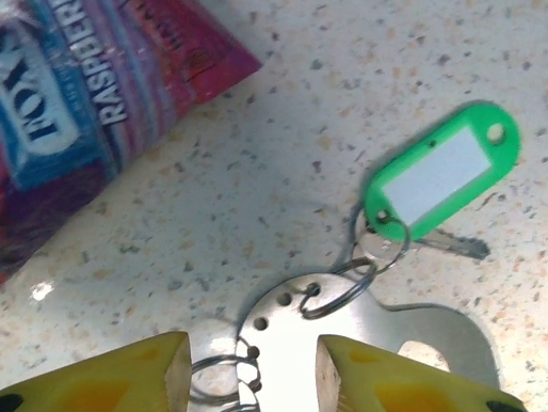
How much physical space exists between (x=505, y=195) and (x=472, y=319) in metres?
0.04

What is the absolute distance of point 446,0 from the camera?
0.11 metres

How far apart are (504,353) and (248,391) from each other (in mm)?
80

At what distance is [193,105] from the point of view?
0.09m

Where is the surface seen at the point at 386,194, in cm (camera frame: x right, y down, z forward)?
(3.1, -0.3, 11.7)

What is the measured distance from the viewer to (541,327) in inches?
5.23

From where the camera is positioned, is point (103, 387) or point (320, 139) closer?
point (103, 387)

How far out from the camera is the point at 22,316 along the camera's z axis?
108mm

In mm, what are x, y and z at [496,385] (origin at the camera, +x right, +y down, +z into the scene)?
(69, 56, 134)

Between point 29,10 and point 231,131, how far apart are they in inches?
2.04

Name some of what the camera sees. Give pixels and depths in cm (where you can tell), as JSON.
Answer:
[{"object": "keyring", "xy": [370, 330]}, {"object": "tabletop", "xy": [439, 34], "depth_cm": 11.3}]

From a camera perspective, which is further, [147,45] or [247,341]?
[247,341]

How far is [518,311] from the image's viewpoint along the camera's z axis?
5.14 inches

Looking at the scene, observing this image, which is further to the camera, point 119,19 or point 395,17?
point 395,17

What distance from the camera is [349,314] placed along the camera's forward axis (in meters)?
0.12

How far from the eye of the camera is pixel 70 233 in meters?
0.11

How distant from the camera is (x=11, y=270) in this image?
93 millimetres

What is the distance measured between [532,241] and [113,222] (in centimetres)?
12.1
